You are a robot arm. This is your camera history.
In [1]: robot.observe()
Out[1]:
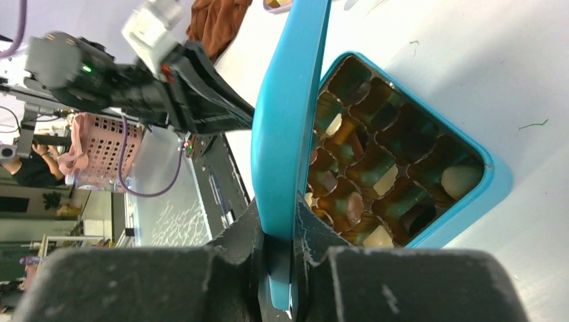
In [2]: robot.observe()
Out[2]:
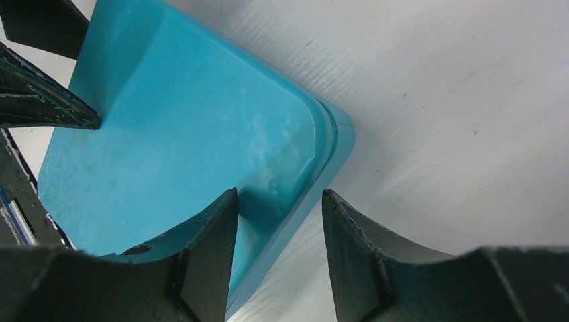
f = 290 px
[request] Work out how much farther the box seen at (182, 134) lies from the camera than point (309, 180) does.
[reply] Roughly 0.028 meters.
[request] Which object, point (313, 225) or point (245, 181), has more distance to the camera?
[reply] Point (313, 225).
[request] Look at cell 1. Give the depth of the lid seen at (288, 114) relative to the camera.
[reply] Roughly 0.073 meters.
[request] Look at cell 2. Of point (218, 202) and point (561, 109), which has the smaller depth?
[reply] Point (218, 202).
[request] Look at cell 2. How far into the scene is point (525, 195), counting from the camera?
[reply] Roughly 0.157 meters.
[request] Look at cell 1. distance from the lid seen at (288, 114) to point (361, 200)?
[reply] Roughly 0.242 meters.
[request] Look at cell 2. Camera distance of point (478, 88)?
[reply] Roughly 0.162 meters.
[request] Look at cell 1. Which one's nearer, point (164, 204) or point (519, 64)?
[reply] Point (519, 64).
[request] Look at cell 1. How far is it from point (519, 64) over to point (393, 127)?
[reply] Roughly 0.104 meters.
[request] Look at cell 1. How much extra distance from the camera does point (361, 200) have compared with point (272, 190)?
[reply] Roughly 0.218 meters.
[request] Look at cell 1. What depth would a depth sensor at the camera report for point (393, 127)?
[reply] Roughly 0.273 meters.
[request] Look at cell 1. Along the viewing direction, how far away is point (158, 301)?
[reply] Roughly 0.031 meters.
